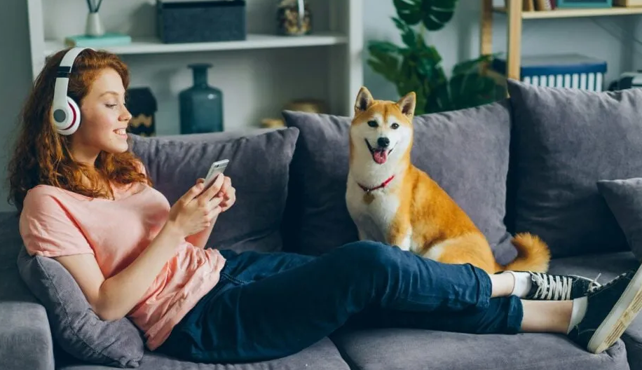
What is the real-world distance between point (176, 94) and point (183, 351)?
1703mm

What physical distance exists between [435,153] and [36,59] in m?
1.37

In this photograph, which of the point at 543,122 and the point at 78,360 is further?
the point at 543,122

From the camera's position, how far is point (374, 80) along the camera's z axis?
3.66 m

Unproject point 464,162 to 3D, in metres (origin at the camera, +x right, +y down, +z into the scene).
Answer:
(0.37, -0.06, 2.44)

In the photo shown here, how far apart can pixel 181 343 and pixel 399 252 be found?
1.62 ft

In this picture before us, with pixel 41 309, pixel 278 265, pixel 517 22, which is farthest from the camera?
pixel 517 22

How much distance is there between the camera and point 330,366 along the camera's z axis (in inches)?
74.8

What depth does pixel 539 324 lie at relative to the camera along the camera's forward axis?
6.72 ft

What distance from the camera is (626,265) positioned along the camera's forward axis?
243cm

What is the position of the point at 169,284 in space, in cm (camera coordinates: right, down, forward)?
(-32, 21, 201)

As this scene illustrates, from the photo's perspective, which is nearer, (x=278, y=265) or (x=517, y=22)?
(x=278, y=265)

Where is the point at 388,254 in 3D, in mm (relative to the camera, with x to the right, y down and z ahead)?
(140, 144, 1939)

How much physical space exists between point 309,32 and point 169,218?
1.55 meters

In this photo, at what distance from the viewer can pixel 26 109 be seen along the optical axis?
204 cm

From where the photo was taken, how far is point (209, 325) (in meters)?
1.95

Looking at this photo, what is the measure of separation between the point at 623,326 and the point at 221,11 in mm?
1759

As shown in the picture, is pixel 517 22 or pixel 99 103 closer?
pixel 99 103

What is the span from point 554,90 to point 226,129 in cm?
134

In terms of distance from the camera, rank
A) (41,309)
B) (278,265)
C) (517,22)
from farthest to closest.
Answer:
(517,22)
(278,265)
(41,309)

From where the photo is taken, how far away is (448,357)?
193cm

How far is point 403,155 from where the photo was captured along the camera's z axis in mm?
2201

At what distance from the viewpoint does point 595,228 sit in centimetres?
250
